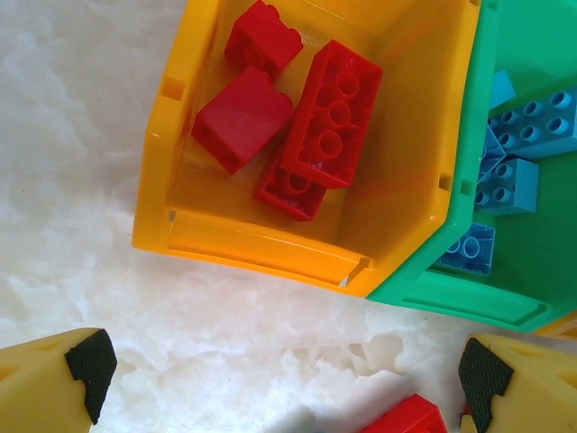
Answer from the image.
<question>For a student exercise: find the displacement, in the gripper frame, from the fingertips to the blue brick located at <539, 130>.</question>
<answer>right by 15.6 cm, up by 2.7 cm and forward by 14.9 cm</answer>
